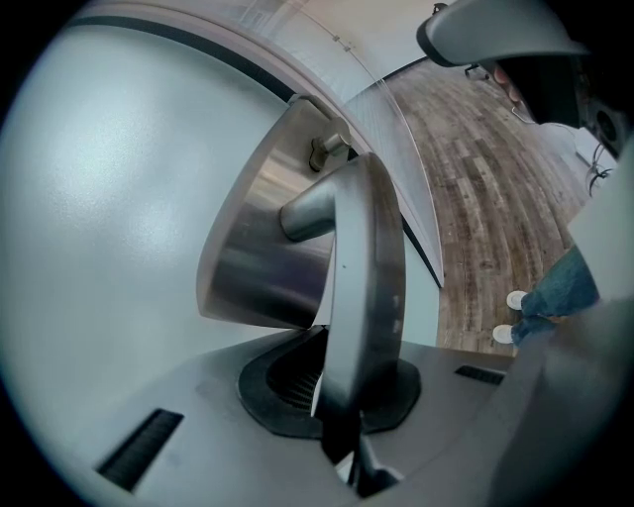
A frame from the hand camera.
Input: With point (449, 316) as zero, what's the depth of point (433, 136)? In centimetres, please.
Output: Depth difference is 37.8 centimeters.
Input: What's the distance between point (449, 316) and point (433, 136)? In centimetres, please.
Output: That's roughly 154.4 centimeters.
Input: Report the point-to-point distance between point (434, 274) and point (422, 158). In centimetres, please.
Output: Just about 109.5 centimeters.
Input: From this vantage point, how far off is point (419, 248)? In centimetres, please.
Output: Roughly 36.8 centimeters from the viewpoint.
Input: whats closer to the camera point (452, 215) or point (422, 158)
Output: Pretty sure it's point (452, 215).
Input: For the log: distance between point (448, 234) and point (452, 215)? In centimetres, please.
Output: Approximately 14.0 centimeters.
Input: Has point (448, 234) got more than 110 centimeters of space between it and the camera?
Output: no
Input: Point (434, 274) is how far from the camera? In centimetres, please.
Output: 52.8 centimeters from the camera.
